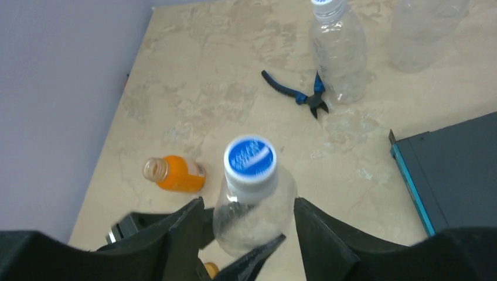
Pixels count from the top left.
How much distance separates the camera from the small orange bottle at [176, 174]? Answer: The depth of the small orange bottle at [176, 174] is 16.8 inches.
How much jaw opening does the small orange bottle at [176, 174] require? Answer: For the small orange bottle at [176, 174], the width is 2.3 inches.
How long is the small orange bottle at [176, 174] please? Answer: From one end to the other, the small orange bottle at [176, 174] is roughly 4.5 inches.
